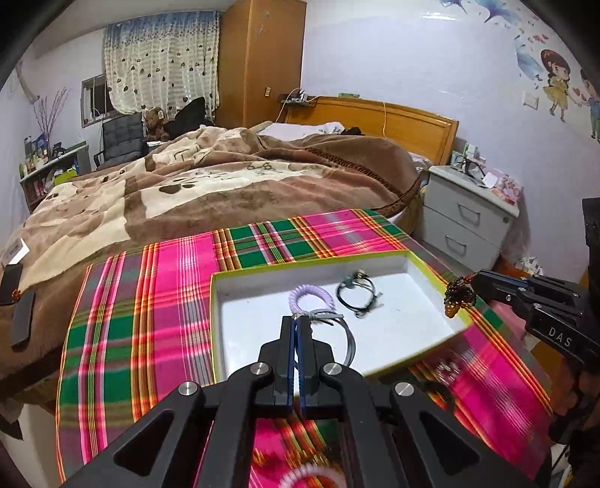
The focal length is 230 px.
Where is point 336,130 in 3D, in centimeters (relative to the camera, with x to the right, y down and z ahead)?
(26.5, -89.9, 136.5)

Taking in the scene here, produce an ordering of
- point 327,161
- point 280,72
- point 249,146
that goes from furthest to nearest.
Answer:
point 280,72
point 249,146
point 327,161

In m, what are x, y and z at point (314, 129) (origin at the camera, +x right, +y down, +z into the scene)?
(0.119, -0.914, 1.397)

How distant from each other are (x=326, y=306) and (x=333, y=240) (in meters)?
0.16

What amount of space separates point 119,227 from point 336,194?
645mm

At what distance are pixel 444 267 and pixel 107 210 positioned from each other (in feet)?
2.89

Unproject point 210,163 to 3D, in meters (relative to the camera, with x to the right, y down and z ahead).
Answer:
(-0.389, -0.447, 0.917)

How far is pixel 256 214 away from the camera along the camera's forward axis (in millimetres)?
583

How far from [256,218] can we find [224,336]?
392 millimetres

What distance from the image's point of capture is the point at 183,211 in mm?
560

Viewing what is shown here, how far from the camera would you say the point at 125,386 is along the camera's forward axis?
0.514 feet

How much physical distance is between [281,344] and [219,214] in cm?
53.3

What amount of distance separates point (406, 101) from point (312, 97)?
2.699 feet

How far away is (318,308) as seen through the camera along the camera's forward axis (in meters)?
0.26

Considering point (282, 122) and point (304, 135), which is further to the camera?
point (282, 122)

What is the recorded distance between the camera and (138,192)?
2.037ft

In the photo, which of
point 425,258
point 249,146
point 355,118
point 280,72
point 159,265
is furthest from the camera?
point 280,72

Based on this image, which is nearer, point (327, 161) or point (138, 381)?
point (138, 381)

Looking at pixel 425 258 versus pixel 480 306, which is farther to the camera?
pixel 425 258

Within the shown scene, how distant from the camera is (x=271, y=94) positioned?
161.7cm

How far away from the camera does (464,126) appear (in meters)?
0.85

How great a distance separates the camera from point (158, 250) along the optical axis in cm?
33.1

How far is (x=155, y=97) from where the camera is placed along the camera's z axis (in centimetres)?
156.2
